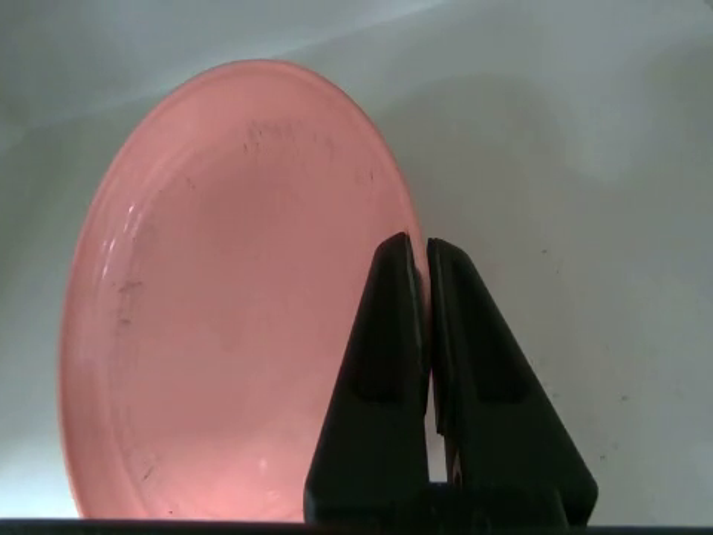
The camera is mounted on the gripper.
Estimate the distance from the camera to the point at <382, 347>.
Roughly 9 centimetres from the viewpoint.
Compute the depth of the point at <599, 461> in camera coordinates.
It's roughly 13 centimetres from the lens.
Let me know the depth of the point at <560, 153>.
About 23 centimetres from the camera.
